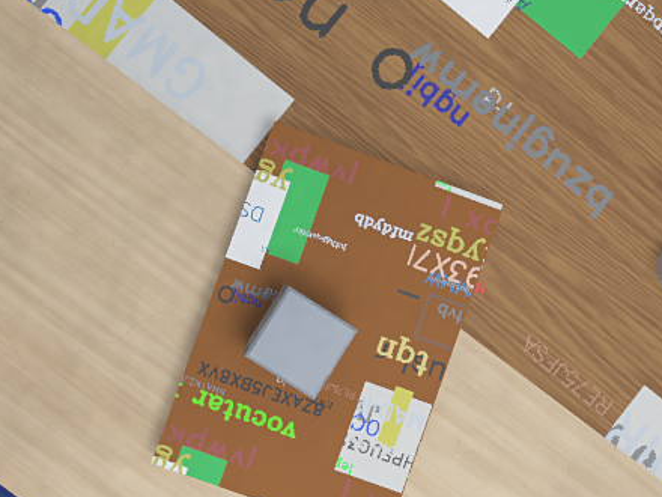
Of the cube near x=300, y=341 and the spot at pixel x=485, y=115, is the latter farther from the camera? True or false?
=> True
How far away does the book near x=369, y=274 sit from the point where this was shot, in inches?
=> 15.2 inches
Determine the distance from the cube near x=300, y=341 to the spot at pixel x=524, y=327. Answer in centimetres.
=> 13.6 centimetres
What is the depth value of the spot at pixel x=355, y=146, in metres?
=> 0.404 metres
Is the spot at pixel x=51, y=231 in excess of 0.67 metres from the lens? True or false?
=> False
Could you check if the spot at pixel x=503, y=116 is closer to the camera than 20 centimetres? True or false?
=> False
